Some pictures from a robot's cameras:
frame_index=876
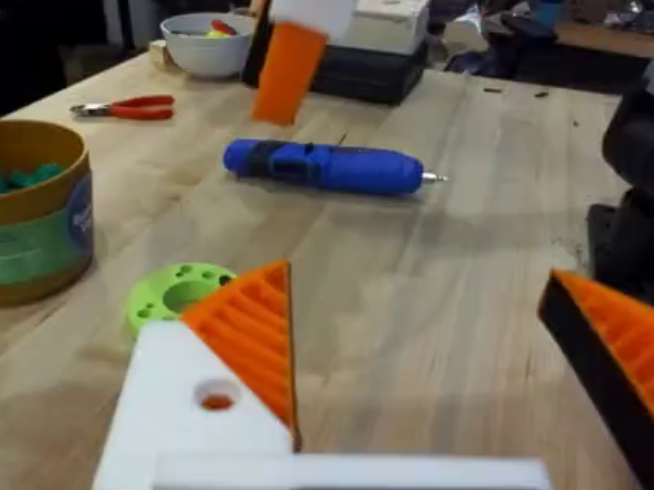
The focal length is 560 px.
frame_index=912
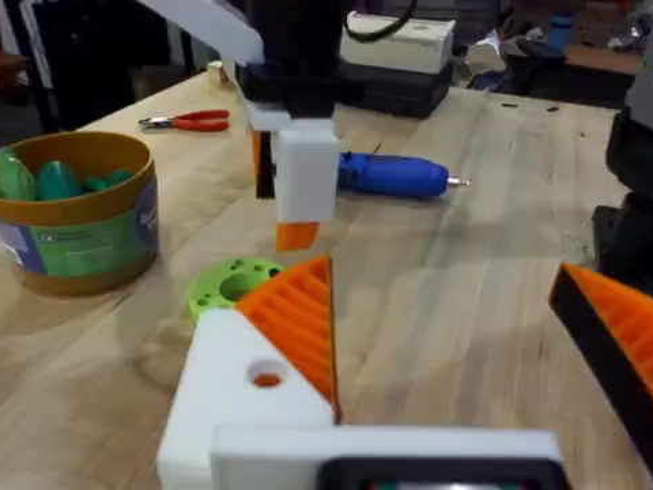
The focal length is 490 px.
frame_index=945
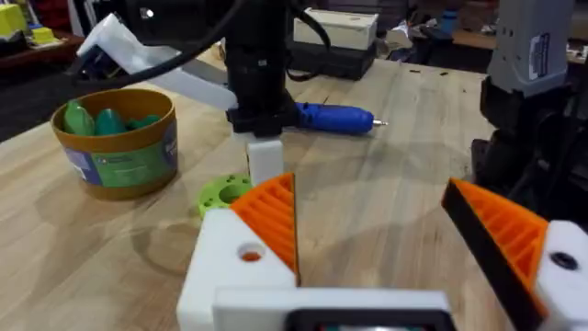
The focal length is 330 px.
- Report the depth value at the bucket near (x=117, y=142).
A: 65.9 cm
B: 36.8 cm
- B
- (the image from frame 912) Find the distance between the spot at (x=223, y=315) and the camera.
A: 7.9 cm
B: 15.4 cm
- B
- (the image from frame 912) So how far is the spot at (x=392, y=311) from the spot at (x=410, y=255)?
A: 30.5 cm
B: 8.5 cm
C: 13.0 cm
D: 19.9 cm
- B
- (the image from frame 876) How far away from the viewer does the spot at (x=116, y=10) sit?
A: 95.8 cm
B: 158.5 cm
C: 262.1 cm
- C
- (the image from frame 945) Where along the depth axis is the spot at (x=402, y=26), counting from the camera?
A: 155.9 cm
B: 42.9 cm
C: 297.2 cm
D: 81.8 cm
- A
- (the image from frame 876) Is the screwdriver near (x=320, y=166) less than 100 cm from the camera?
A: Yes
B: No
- A
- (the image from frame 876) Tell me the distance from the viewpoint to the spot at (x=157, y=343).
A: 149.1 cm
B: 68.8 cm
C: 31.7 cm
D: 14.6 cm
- D
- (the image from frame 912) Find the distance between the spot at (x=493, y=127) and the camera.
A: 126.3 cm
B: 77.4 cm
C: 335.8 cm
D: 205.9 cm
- B
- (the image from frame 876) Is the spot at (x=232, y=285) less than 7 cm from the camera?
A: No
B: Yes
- A
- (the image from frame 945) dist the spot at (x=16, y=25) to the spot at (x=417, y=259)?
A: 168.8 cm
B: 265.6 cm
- A
